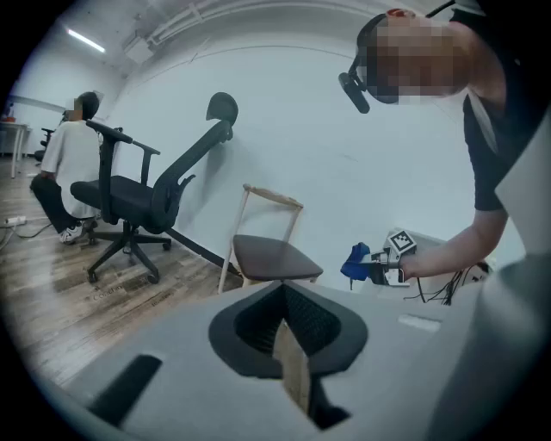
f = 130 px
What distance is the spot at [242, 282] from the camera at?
The camera is separated from the spot at [242, 282] by 35.3 inches.
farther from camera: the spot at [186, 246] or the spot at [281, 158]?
Between the spot at [186, 246] and the spot at [281, 158], the greater distance from the camera belongs to the spot at [186, 246].
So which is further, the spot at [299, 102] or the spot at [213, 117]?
Of the spot at [299, 102] and the spot at [213, 117], the more distant from the viewpoint is the spot at [299, 102].
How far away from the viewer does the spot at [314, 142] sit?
The range from the camera to the spot at [314, 142] is 30.4 inches.
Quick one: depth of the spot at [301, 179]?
From the lens, the spot at [301, 179] is about 31.9 inches away.
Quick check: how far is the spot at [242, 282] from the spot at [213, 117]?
The distance separating the spot at [242, 282] and the spot at [213, 117] is roughly 44.8 inches.
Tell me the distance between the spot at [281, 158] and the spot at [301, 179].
The distance of the spot at [281, 158] from the spot at [301, 179] is about 7.6 inches.
